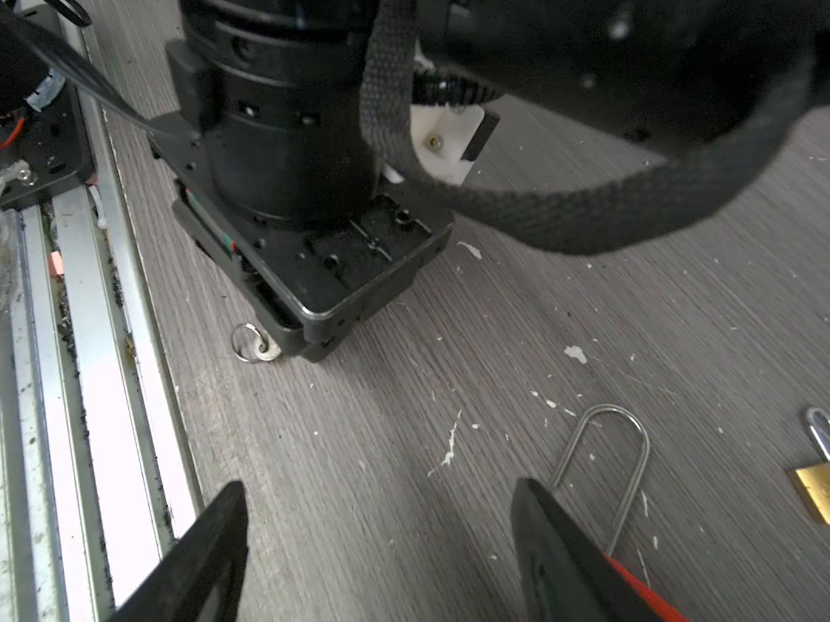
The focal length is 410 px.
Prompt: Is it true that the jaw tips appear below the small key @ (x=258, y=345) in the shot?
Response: Yes.

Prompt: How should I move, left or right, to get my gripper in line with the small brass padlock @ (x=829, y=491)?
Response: From what I can see, right.

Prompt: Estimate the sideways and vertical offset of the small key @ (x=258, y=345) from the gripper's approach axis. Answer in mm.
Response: The in-plane displacement from the gripper axis to the small key @ (x=258, y=345) amounts to 66 millimeters left and 48 millimeters down.

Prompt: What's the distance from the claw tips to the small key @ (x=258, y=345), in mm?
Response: Something like 145 millimeters.

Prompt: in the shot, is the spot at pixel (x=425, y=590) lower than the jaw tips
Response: Yes.

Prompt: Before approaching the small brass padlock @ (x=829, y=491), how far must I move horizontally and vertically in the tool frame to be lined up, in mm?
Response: Move the gripper 188 millimeters right and 67 millimeters down.

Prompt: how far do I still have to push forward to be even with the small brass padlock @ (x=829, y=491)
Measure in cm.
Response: Around 4.9 centimeters forward.

